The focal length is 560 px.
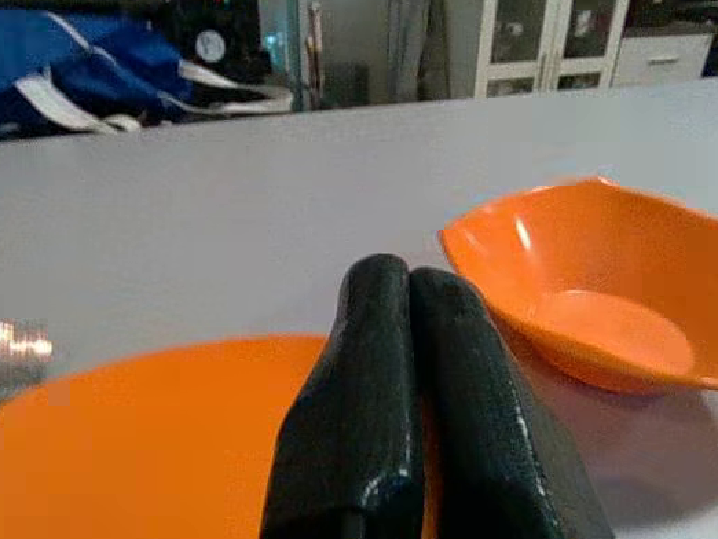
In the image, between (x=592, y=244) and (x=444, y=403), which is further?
(x=592, y=244)

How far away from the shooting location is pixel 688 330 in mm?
311

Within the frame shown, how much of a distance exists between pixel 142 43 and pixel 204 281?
0.563m

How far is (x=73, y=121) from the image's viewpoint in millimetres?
668

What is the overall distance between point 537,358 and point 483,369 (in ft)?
0.816

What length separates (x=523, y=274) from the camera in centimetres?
33.6

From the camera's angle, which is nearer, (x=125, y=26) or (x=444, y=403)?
(x=444, y=403)

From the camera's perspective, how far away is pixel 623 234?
35.1 centimetres

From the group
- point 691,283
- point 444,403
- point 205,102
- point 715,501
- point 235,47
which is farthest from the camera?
point 235,47

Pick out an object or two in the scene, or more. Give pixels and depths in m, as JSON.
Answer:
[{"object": "fork", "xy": [19, 341], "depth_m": 0.288}]

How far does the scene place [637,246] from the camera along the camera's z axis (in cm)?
34.6

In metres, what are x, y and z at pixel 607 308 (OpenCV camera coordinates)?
(0.148, 0.023, 0.332)

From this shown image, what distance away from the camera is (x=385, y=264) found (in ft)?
0.309

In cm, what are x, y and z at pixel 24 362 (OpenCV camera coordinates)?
(-16.5, 4.6, 27.5)

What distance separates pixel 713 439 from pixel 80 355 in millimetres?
311

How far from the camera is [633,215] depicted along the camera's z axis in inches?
13.87

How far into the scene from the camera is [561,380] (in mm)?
287

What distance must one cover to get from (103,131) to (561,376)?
0.603 m
